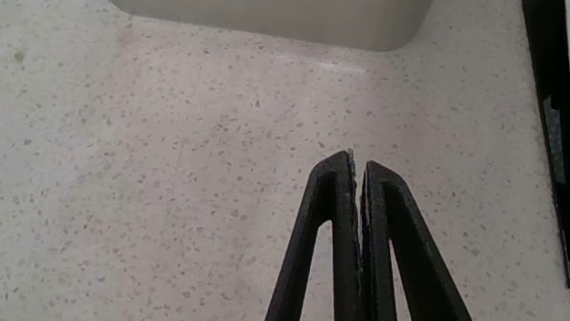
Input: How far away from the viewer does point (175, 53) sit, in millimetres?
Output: 332
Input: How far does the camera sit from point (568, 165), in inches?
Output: 11.5
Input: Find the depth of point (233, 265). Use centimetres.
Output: 27.4
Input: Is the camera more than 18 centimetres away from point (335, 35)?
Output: Yes.
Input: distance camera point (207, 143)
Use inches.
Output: 11.9
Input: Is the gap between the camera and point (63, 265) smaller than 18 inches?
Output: Yes.
